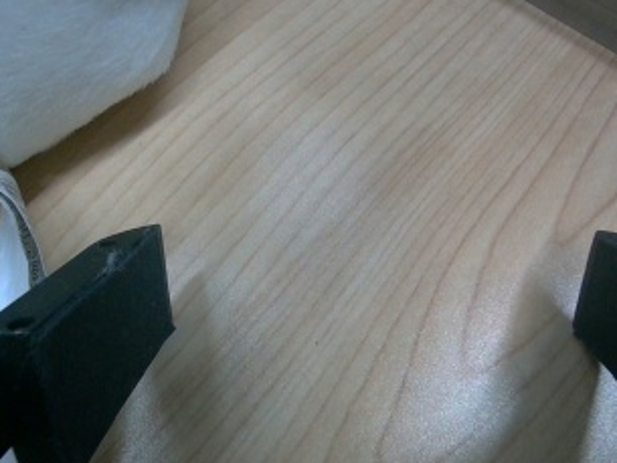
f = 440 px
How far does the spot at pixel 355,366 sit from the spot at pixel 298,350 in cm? That's roughly 1.3 centimetres.
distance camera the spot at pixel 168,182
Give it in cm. About 11.5 centimetres.
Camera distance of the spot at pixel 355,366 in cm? 9.3 centimetres or so.
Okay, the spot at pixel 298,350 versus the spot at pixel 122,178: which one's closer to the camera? Pretty sure it's the spot at pixel 298,350.
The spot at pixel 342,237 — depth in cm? It's roughly 10.7 centimetres from the lens.
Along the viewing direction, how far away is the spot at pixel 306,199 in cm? Approximately 11.1 centimetres.
